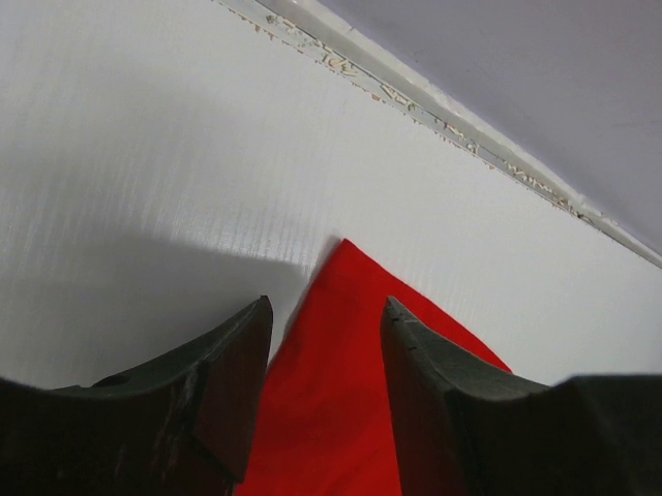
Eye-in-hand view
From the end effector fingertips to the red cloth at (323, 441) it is 6.7 centimeters.
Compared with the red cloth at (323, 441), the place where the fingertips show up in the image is higher.
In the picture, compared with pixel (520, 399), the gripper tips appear higher.
